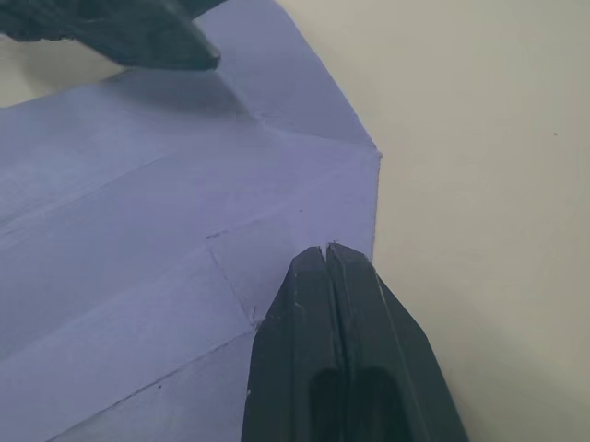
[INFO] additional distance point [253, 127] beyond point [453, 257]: 2.7 centimeters
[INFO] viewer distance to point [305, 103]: 13.0 centimeters
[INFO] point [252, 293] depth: 9.3 centimeters
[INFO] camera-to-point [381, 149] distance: 13.0 centimeters
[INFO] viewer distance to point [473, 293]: 9.6 centimeters
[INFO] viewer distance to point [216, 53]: 11.1 centimeters
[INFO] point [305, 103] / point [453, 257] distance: 7.3 centimeters
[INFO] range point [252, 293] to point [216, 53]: 7.4 centimeters
